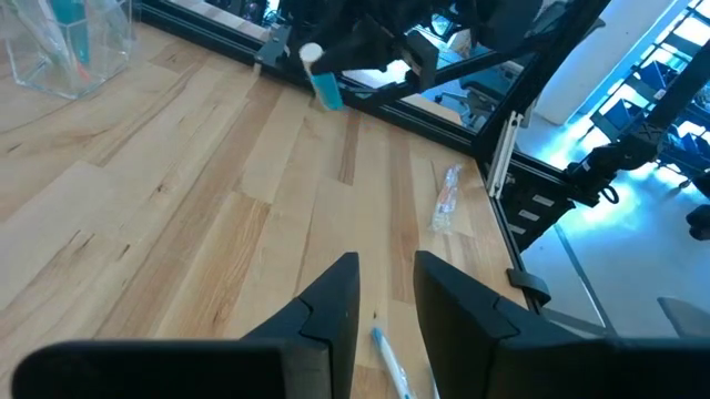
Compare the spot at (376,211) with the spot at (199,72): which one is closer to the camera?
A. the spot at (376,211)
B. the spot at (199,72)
A
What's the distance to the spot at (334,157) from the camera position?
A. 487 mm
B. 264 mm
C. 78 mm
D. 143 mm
A
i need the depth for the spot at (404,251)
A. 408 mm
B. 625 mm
A
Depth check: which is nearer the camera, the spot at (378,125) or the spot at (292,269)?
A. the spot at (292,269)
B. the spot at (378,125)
A
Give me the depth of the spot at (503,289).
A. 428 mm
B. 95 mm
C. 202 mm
A
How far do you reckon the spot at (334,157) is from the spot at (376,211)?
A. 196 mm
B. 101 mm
B
